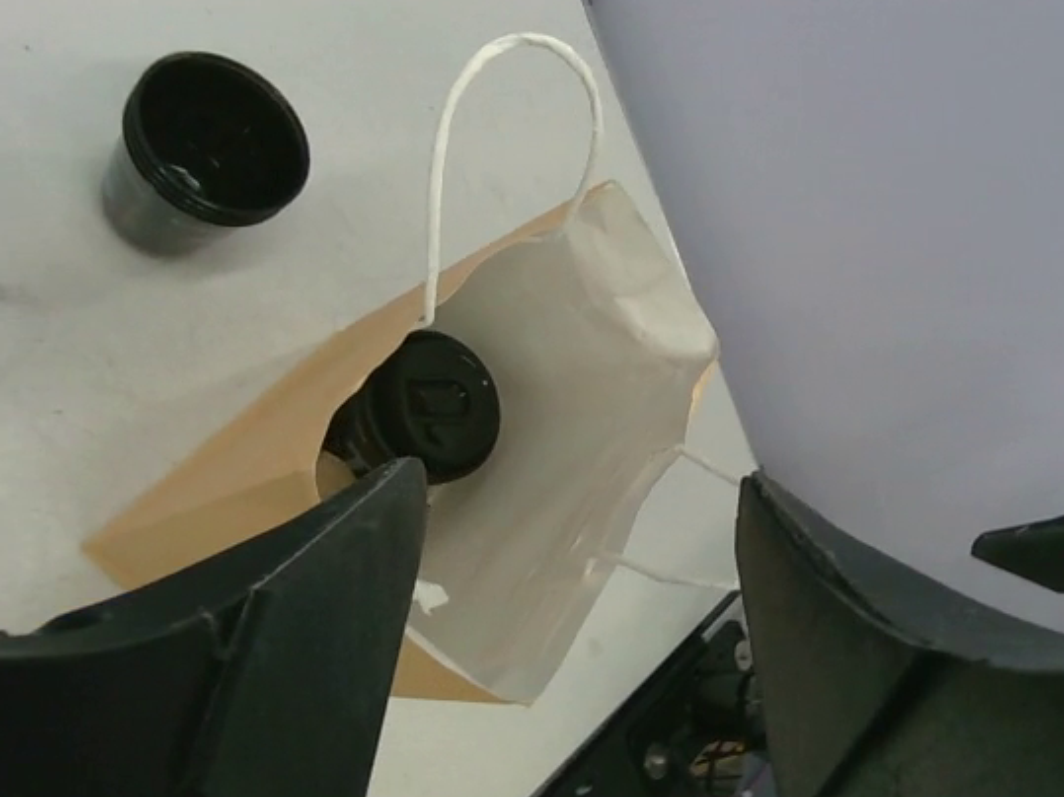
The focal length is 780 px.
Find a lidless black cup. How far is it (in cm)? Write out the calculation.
Pixel: (210, 156)
Opposite edges: (104, 184), (290, 107)
Apparent size = √((290 − 104)² + (184 − 107)²) = 201 px
Actual size ≈ 11.0 cm
Distance = focal length × actual size ÷ apparent size = 780 × 11.0 ÷ 201 = 42.7 cm
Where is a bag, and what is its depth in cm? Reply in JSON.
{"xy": [579, 314], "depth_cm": 42.6}
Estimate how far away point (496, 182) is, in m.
0.70
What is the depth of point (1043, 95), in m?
0.69
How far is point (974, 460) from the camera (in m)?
0.82
